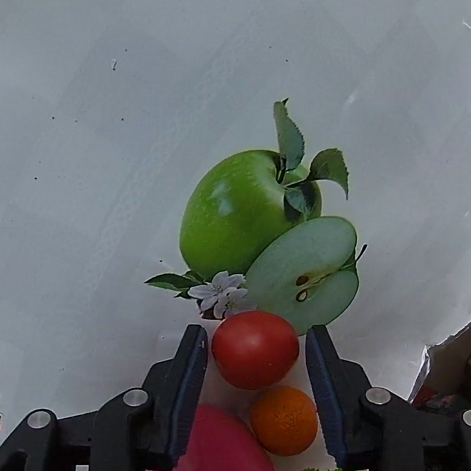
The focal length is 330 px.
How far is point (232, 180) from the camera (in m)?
0.097
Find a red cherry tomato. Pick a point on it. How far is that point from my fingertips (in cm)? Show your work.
Where the fingertips would meet: pixel (258, 340), depth ~ 12.9 cm
Red cherry tomato: pixel (254, 345), depth ~ 11.0 cm
Ahead = object depth - fingertip depth = 11.0 - 12.9 = -1.9 cm
Right of the fingertips ~ -0.2 cm
Down from the fingertips ~ -0.4 cm
Straight-line distance = sqrt(ahead**2 + right**2 + down**2) = sqrt((-1.9)**2 + (-0.2)**2 + (-0.4)**2) = 2.0 cm
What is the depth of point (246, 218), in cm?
10.5
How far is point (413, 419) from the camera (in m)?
0.067
